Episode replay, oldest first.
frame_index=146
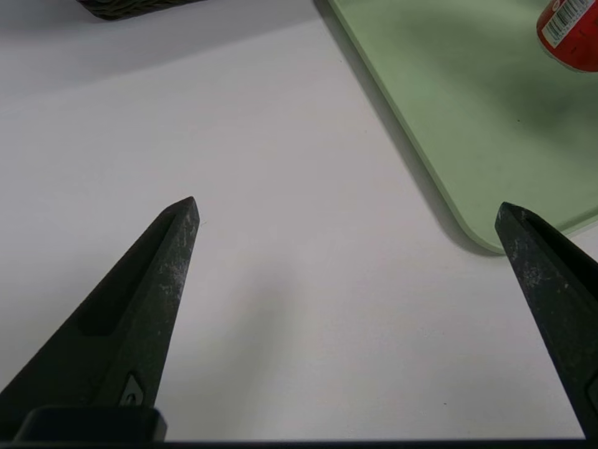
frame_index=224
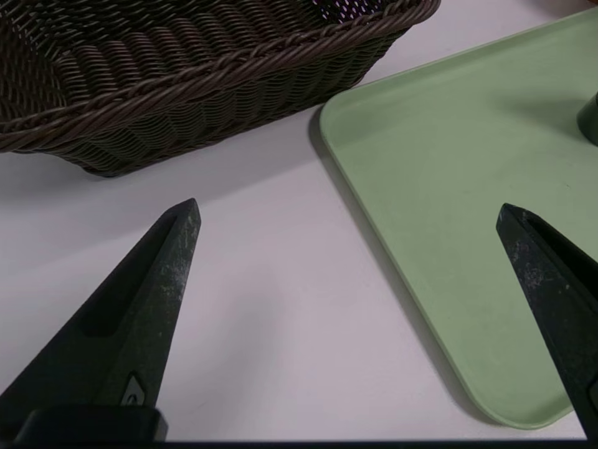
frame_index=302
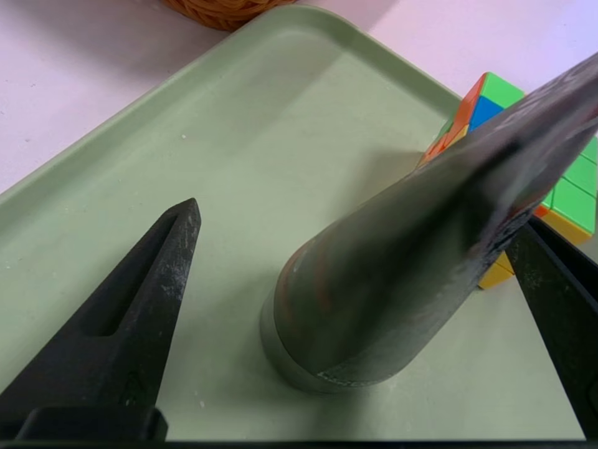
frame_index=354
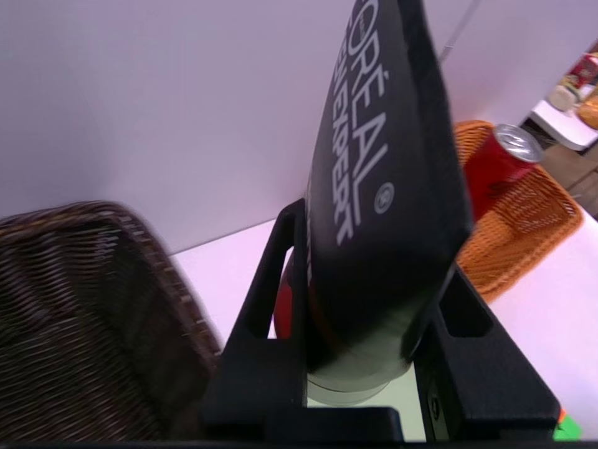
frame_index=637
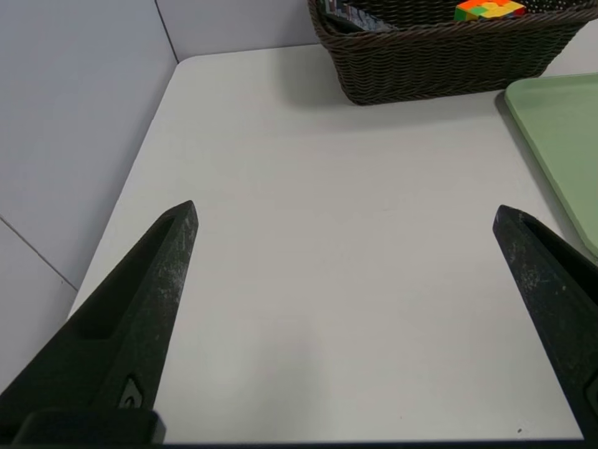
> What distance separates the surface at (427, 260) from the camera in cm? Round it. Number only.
32
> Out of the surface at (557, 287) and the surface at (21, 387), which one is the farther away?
surface at (557, 287)
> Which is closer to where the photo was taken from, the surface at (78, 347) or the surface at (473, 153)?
surface at (78, 347)
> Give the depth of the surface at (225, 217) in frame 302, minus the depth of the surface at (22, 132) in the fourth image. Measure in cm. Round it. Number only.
-5
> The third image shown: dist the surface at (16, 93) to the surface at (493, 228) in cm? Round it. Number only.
19
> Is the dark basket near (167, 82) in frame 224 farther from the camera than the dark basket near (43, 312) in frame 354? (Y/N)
N
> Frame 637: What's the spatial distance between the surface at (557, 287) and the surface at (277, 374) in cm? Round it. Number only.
22
